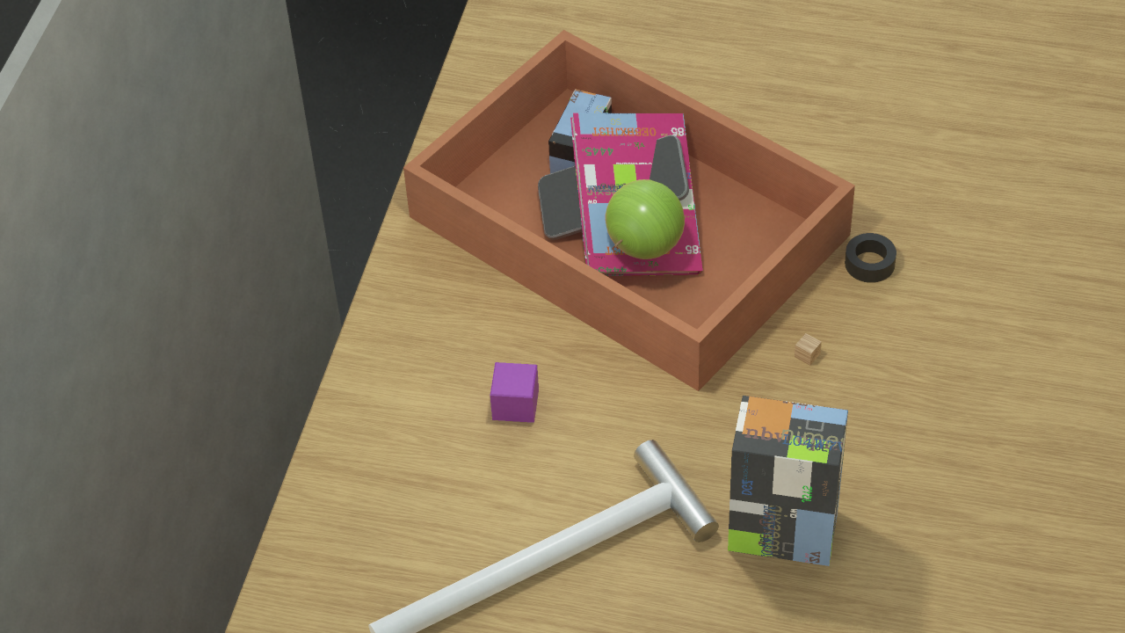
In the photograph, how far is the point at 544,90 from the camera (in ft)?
7.95

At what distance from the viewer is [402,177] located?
238.8 centimetres

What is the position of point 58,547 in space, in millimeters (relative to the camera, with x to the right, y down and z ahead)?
(-547, 251, 2428)

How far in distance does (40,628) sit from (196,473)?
1.512 ft

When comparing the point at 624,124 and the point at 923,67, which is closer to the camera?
the point at 624,124

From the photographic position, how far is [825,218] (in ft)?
7.33

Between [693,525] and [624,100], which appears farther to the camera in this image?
[624,100]

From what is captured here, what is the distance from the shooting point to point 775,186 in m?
2.33

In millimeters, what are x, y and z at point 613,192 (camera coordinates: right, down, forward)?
(51, -126, 2274)

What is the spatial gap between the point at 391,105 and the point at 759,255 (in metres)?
1.60

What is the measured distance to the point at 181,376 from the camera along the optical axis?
2.73 meters

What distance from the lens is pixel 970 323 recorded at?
2232 mm

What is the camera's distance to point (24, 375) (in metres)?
2.27

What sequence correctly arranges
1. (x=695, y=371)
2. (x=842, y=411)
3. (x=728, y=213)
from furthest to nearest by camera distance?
(x=728, y=213) > (x=695, y=371) > (x=842, y=411)

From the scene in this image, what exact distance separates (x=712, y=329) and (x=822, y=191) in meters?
0.23

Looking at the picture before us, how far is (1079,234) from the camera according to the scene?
7.555 feet

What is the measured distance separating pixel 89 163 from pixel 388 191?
1.33 meters

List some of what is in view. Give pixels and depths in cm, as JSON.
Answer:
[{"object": "block", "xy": [808, 349], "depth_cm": 219.3}]
